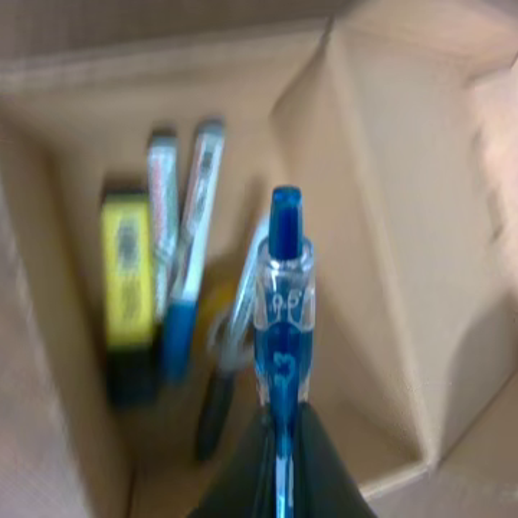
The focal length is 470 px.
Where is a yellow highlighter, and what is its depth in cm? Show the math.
Position in the image: (125, 203)
Edge pixels: (124, 188), (133, 401)
Size in the image = sqrt((133 - 124)**2 + (401 - 188)**2) = 213 px
Actual size ~ 11.4 cm
Distance from the camera = focal length * actual size / size in the image = 470 * 11.4 / 213 = 25.2 cm
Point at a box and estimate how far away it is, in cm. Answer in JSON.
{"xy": [382, 102], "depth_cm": 21.0}
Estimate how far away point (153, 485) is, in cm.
24.0
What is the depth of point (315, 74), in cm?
20.8
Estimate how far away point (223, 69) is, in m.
0.195
